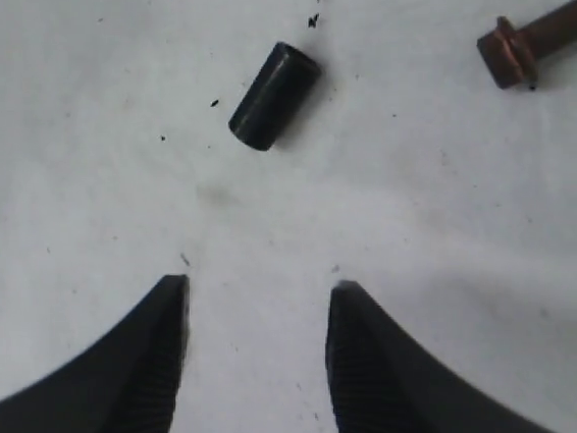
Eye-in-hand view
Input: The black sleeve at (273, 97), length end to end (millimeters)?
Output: 39 millimeters
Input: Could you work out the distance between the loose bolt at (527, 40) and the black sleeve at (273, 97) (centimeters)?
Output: 8 centimeters
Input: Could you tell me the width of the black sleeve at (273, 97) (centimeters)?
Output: 2 centimeters
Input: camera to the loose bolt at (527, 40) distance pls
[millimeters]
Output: 145 millimeters
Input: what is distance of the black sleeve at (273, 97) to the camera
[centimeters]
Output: 18 centimeters
